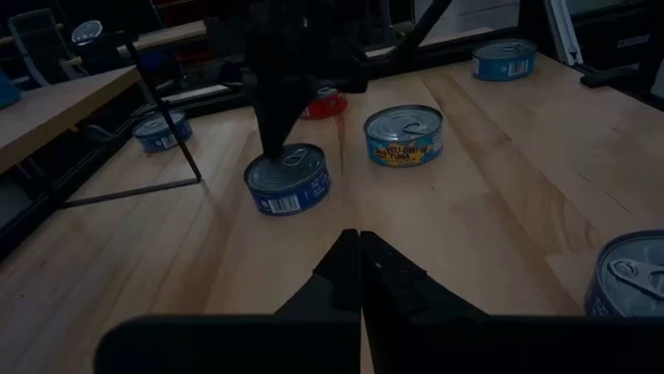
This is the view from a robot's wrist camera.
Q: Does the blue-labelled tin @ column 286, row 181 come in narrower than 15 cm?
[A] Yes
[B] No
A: [A]
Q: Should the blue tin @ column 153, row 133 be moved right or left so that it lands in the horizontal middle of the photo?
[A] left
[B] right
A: [B]
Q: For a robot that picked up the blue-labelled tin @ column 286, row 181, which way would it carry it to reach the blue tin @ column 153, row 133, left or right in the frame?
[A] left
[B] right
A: [A]
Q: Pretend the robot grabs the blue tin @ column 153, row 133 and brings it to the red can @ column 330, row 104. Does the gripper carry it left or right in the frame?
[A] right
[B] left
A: [A]
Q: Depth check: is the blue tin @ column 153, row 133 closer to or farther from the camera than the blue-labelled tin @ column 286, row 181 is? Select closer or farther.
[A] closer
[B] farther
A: [B]
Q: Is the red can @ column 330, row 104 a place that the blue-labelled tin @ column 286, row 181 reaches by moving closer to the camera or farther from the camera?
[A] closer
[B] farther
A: [B]
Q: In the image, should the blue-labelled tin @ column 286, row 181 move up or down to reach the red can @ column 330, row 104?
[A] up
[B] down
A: [A]
